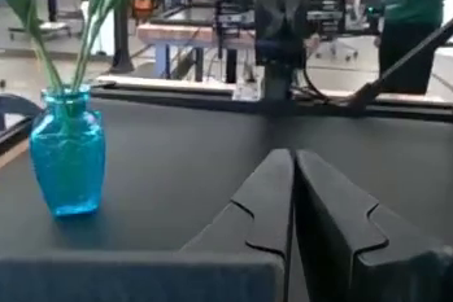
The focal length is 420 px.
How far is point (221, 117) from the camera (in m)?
0.73
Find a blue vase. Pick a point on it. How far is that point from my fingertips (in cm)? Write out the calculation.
Where the fingertips would meet: at (296, 172), depth ≈ 11.0 cm
Blue vase: at (68, 132), depth ≈ 40.7 cm
Forward = object depth - fingertip depth = 40.7 - 11.0 = 29.7 cm
Right of the fingertips ≈ -19.4 cm
Down from the fingertips ≈ 1.4 cm
Total distance = sqrt(forward^2 + right^2 + down^2) = sqrt(29.7^2 + (-19.4)^2 + 1.4^2) = 35.5 cm
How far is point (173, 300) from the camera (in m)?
0.04
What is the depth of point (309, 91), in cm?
80.0
